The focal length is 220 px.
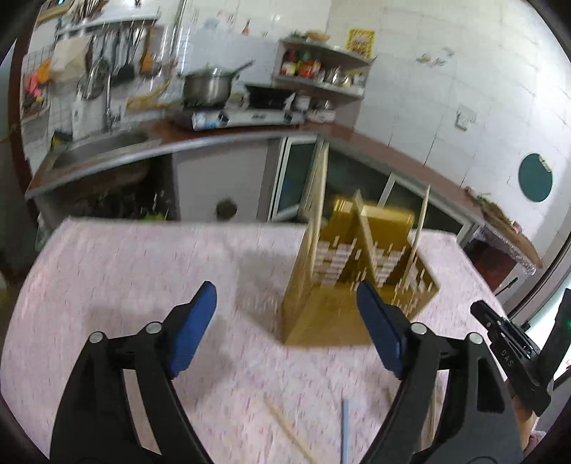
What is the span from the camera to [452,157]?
3.916ft

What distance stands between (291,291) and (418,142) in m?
1.638

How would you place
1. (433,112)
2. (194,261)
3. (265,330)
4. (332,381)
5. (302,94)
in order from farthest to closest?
1. (302,94)
2. (433,112)
3. (194,261)
4. (265,330)
5. (332,381)

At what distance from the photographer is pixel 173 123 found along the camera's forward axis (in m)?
0.928

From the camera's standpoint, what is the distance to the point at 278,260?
35.8 centimetres

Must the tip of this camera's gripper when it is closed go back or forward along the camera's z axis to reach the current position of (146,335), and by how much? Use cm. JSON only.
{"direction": "back", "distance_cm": 6.5}

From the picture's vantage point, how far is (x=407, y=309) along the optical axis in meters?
0.201

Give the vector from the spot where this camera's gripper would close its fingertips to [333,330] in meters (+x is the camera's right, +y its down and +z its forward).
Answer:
(0.052, 0.077, 0.088)

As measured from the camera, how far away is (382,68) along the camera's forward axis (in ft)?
4.182

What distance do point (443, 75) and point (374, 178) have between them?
103.9 centimetres

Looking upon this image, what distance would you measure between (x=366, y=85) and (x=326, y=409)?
194.4 cm

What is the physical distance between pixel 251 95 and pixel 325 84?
59.6cm

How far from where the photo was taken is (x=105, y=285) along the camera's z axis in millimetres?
236

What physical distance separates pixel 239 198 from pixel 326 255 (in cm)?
103.4

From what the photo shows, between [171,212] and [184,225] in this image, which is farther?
[171,212]

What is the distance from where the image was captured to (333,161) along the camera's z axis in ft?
4.380

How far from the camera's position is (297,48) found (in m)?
1.275

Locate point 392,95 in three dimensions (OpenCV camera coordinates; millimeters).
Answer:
(822, -1019, 1331)

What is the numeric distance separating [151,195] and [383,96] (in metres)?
1.761

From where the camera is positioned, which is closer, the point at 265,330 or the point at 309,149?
the point at 265,330

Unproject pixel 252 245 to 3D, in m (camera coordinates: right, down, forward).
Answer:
(-0.055, 0.030, 0.372)

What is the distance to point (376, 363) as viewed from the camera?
0.238 metres

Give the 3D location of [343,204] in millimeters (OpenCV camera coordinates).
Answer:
(59, -24, 217)

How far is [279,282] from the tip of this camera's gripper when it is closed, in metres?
0.197

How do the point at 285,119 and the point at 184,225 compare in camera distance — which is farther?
the point at 285,119

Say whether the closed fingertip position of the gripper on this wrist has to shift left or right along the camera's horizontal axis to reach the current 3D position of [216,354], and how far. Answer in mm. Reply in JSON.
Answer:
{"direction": "left", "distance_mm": 79}

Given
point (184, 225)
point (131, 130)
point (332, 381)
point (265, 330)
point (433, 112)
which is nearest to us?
point (332, 381)
